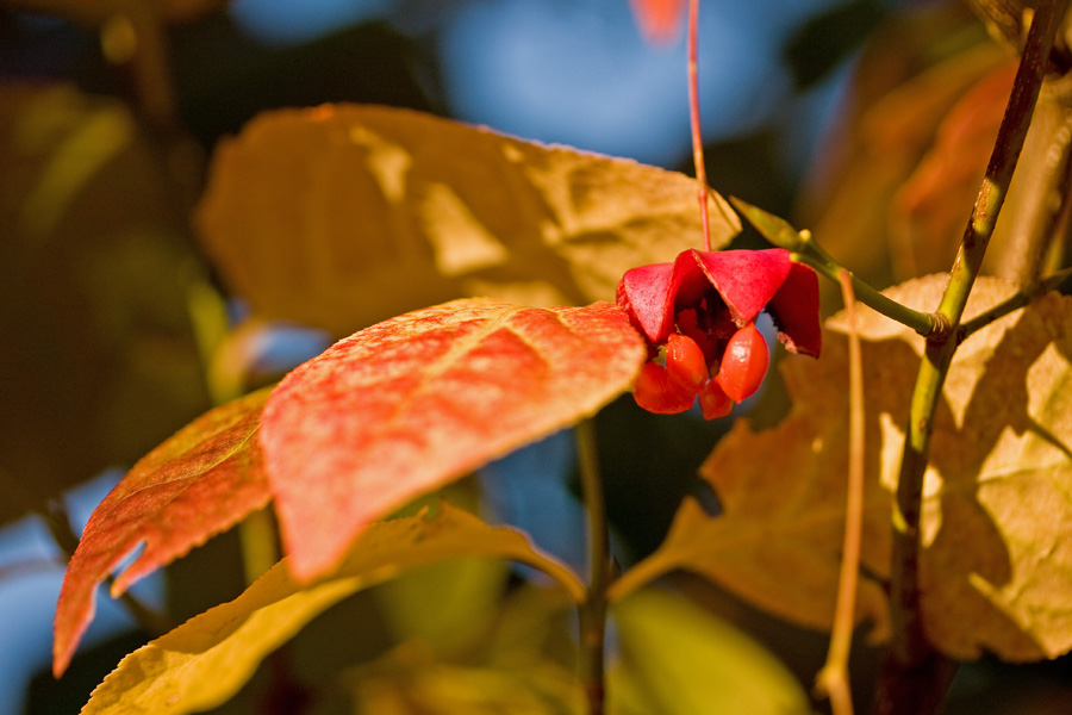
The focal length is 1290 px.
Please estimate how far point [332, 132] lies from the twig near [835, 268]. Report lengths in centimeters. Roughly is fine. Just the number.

8

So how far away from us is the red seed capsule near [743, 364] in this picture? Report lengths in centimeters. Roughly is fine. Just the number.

11

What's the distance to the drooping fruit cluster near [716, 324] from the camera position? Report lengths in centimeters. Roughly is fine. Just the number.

12

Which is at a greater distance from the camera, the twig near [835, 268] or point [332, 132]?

point [332, 132]

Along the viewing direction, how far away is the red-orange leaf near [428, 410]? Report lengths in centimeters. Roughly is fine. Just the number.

9

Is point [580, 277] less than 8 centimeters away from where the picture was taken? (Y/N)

N

